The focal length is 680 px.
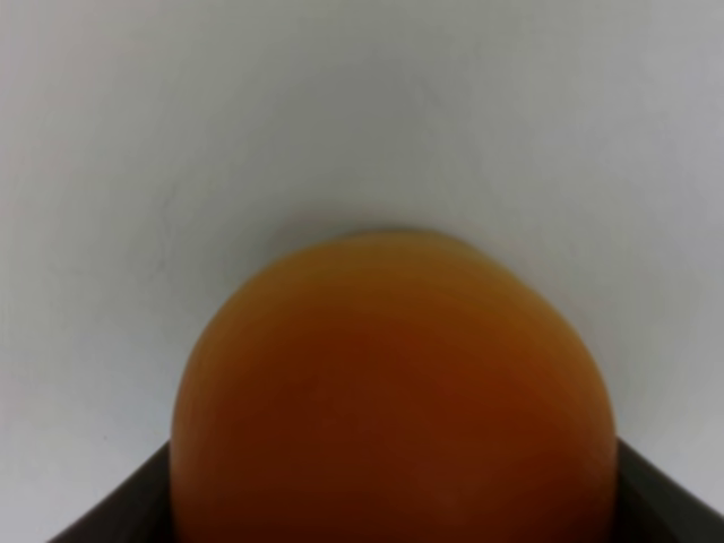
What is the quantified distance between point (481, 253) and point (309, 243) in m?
0.030

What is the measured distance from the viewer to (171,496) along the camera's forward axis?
0.292ft

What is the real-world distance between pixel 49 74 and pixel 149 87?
0.017 metres

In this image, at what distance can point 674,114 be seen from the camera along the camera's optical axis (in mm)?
110

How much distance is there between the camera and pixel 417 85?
11.0 cm

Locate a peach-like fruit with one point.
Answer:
[395,397]

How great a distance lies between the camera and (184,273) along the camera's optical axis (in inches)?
4.94

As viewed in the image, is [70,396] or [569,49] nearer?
[569,49]

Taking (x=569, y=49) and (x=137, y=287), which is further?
(x=137, y=287)

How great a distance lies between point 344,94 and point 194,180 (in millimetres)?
30

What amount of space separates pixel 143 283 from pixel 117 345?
1.5 centimetres

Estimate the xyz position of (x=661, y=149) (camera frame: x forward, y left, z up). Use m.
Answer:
(0.112, -0.047, 0.020)

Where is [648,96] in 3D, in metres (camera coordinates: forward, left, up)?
(0.109, -0.044, 0.028)

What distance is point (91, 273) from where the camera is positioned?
0.415 feet

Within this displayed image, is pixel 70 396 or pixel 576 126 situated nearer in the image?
pixel 576 126

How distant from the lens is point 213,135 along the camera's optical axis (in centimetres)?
11.5

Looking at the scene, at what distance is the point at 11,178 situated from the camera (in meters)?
0.121

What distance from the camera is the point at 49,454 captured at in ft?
0.468
